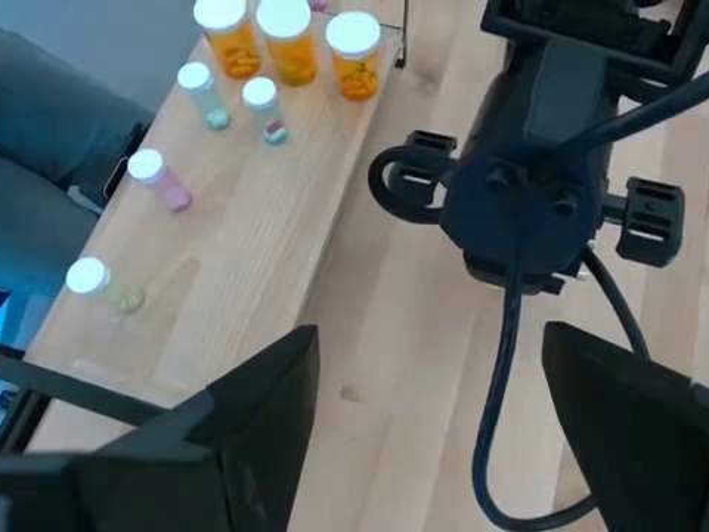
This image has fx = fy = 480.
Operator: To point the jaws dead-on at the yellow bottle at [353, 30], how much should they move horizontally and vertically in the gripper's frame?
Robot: 0.044 m left; 0.097 m up
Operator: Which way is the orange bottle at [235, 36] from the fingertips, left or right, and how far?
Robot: 0.149 m left
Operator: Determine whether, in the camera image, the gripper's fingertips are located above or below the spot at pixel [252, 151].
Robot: below
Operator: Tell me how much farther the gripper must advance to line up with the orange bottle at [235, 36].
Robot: about 0.362 m
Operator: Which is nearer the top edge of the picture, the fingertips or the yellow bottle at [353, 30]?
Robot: the yellow bottle at [353, 30]
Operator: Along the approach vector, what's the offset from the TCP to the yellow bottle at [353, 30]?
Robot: about 0.344 m
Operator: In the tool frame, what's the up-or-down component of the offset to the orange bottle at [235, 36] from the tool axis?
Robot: 0.095 m up
